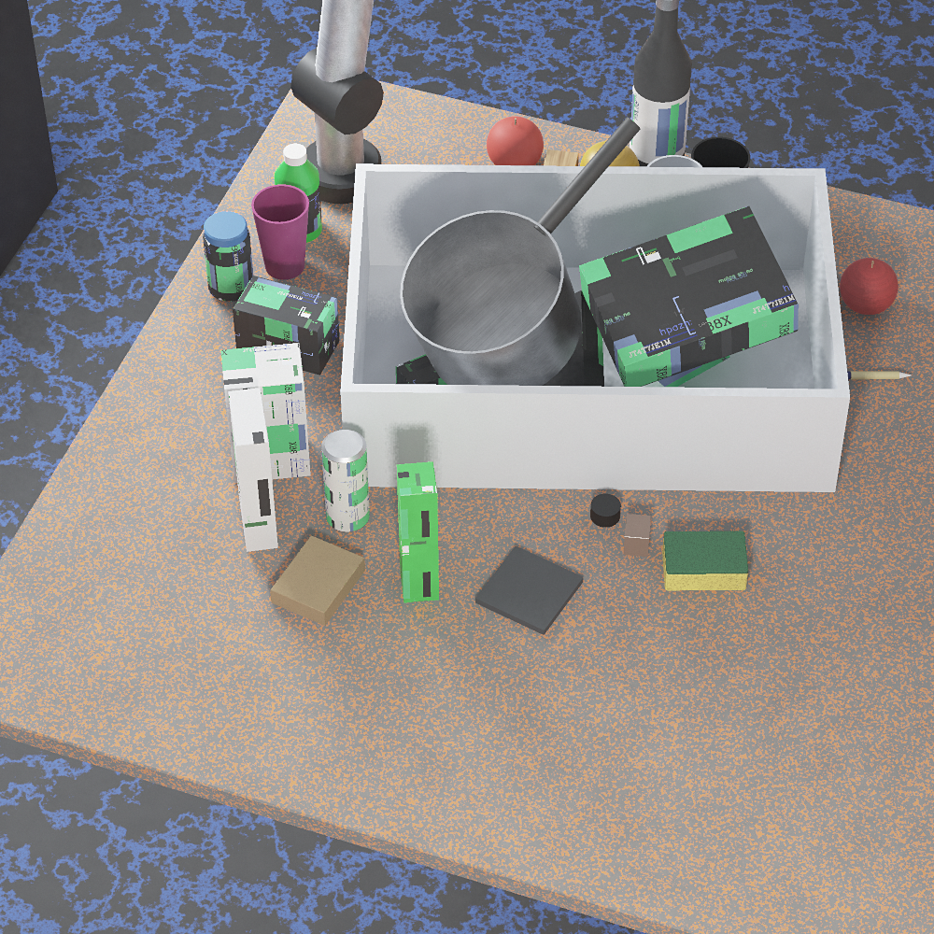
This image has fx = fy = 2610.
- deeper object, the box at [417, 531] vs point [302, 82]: Point [302, 82].
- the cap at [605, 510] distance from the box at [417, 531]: 28 cm.
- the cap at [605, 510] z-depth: 315 cm.
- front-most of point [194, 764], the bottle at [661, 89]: Point [194, 764].
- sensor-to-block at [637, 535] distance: 310 cm.
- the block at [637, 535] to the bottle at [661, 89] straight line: 67 cm.
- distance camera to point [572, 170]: 333 cm.
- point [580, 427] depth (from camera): 311 cm.
